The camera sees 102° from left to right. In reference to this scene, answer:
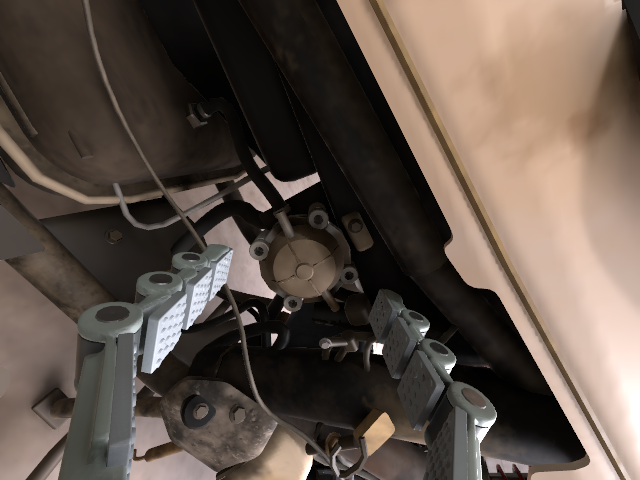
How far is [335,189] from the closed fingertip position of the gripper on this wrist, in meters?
0.078

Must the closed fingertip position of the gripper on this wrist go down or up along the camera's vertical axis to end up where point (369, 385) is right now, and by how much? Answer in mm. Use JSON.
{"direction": "down", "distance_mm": 71}

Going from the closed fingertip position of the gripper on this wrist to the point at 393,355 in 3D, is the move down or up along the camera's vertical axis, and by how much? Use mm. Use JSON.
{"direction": "down", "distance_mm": 24}

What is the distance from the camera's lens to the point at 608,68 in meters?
0.079

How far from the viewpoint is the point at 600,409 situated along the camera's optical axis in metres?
0.107

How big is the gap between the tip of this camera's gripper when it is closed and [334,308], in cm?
5.1

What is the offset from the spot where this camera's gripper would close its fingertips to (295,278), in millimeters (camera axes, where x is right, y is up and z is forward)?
(-7, 5, 29)

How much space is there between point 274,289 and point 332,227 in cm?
6.3

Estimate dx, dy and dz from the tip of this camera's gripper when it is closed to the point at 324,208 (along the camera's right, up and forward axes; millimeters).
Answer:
(13, 53, 45)

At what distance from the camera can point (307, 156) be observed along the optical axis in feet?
0.620

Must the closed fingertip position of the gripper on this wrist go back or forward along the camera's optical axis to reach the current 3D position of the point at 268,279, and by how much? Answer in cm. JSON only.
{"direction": "forward", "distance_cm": 4.5}

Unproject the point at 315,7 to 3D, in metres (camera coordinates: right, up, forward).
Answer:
(-0.002, 0.109, 0.122)

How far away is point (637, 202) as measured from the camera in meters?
0.087

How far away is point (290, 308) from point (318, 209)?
0.077 m

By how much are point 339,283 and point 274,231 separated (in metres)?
0.061

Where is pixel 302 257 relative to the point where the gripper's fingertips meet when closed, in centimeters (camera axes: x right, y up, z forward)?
(-0.2, 1.9, 2.4)

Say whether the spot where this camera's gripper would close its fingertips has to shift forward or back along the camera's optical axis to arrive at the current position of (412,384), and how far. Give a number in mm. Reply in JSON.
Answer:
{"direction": "back", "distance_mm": 43}

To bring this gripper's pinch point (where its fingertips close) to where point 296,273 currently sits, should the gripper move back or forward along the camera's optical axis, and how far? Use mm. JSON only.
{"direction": "forward", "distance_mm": 26}

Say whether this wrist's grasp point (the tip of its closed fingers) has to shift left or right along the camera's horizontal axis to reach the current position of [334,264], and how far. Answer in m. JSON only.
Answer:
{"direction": "right", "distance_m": 0.019}

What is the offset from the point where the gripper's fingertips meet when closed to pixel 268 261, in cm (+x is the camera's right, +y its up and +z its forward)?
(-2.7, 1.5, 3.6)
